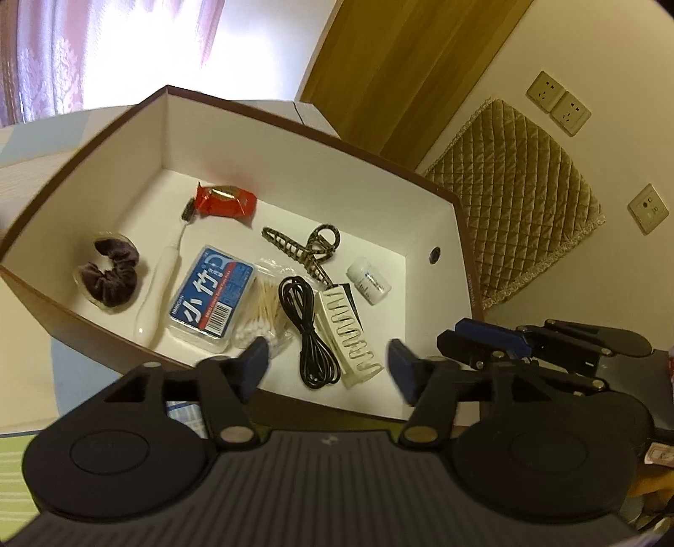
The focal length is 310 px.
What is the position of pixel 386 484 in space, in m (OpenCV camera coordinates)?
(0.010, 0.038, 0.046)

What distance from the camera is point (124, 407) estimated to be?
6.0cm

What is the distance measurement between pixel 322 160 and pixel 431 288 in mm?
174

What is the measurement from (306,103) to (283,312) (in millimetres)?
468

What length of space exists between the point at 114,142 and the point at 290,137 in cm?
17.0

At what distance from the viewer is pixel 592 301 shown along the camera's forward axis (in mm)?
565

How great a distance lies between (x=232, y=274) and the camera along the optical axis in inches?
10.35

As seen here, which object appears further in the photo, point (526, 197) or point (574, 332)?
point (526, 197)

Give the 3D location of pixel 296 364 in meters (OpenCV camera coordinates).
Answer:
(-0.030, 0.085, 0.271)

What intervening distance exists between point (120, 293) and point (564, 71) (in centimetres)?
94.2

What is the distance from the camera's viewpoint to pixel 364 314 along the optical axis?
0.332m

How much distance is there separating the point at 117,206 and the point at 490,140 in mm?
788

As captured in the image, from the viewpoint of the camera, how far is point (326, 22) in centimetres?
43.4

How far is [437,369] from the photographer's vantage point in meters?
0.097

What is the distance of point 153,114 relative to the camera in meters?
0.253

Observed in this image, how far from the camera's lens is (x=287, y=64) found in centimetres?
57.0

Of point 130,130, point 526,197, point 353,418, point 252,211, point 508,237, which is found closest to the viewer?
point 353,418

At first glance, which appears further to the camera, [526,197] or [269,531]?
[526,197]

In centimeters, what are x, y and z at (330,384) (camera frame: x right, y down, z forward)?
(0.0, 10.5, 27.2)

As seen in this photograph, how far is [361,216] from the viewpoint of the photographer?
1.184 ft

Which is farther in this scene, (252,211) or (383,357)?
(252,211)

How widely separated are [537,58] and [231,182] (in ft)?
2.629

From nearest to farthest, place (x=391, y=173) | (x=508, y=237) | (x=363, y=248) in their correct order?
(x=391, y=173) → (x=363, y=248) → (x=508, y=237)
